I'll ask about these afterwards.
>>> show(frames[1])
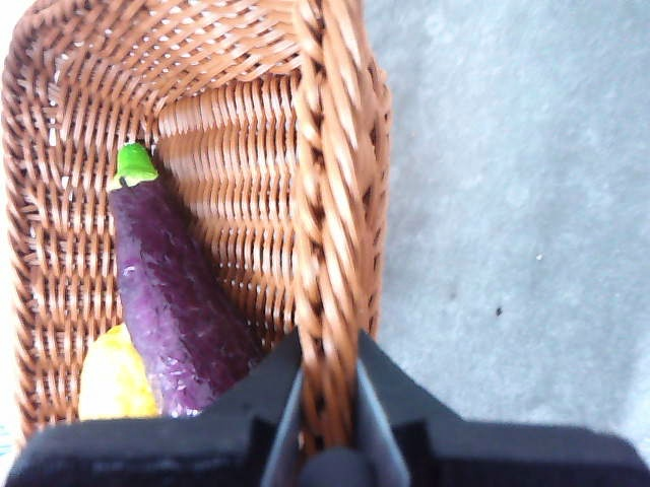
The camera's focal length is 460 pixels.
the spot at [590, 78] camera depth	0.226 meters
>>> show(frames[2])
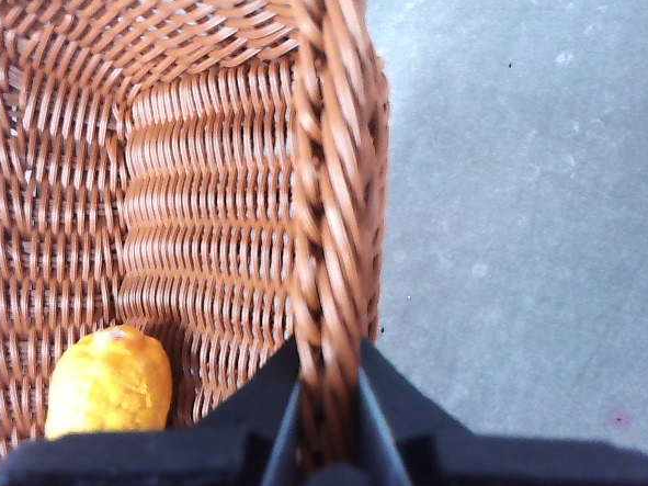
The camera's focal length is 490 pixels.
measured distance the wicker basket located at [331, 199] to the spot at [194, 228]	0.122 meters
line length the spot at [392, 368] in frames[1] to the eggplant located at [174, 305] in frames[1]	0.099 meters
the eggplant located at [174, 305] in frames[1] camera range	0.168 meters
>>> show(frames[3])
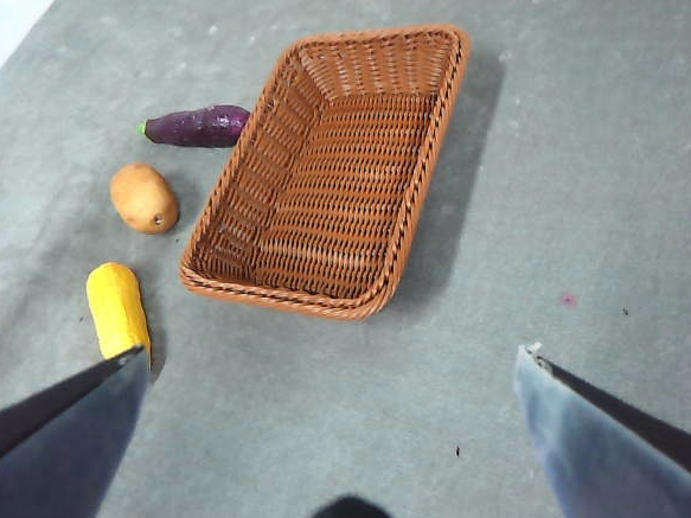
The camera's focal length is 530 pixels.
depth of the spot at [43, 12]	0.921 meters
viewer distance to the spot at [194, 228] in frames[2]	0.210 meters
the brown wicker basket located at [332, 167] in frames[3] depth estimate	0.511 meters
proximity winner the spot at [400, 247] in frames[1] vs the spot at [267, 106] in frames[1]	the spot at [267, 106] in frames[1]
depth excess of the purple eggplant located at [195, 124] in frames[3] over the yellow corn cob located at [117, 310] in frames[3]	0.094 meters
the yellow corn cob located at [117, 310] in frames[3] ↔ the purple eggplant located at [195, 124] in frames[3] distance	0.218 meters
